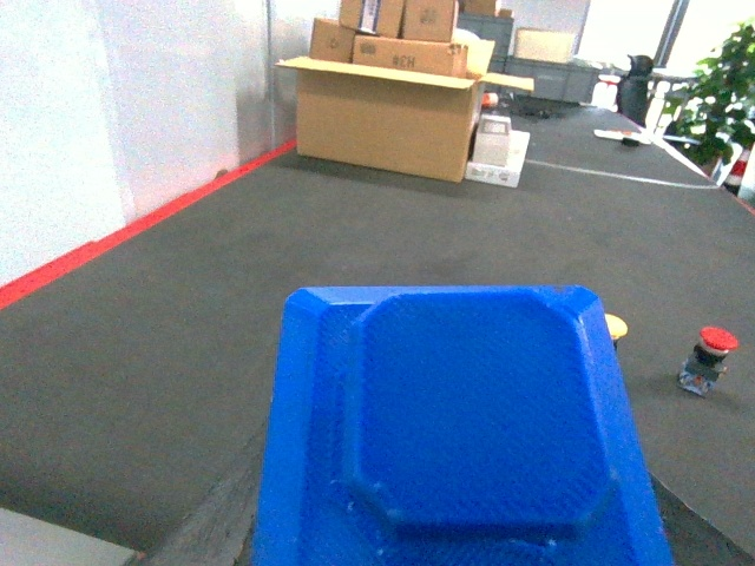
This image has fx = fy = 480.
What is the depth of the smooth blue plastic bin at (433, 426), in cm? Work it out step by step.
True size ≈ 5.1 cm
Edge pixels: (269, 426), (634, 426)
Size in the image = 634 - 269 = 365 px
Distance from the camera = focal length · true size / size in the image = 480 · 5.1 / 365 = 6.7 cm
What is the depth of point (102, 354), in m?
0.555
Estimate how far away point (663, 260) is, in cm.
94.9
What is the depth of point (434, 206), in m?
1.084
